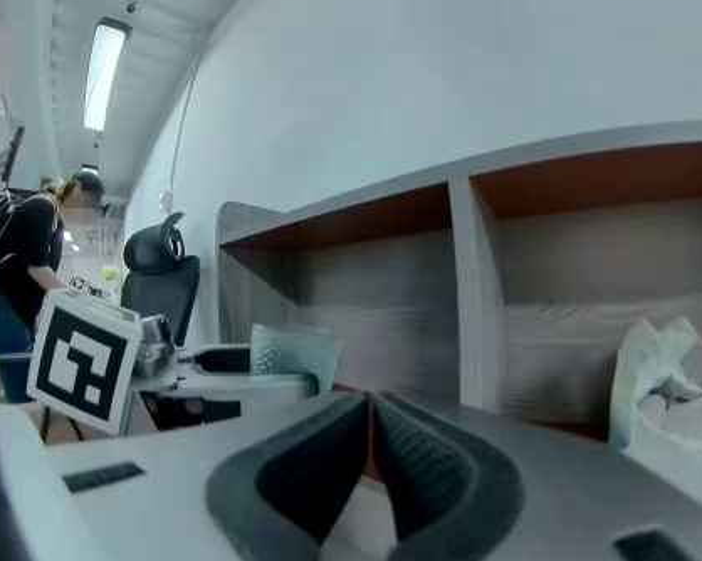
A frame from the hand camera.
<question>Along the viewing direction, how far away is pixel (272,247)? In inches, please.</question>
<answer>13.8 in</answer>
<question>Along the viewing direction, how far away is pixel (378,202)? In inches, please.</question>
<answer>6.6 in</answer>
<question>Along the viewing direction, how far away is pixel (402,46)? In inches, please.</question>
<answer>11.4 in</answer>
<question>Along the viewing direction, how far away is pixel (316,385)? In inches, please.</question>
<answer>7.0 in</answer>
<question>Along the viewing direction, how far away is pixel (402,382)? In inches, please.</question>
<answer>11.5 in</answer>
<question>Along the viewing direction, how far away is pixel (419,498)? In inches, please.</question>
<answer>2.7 in</answer>
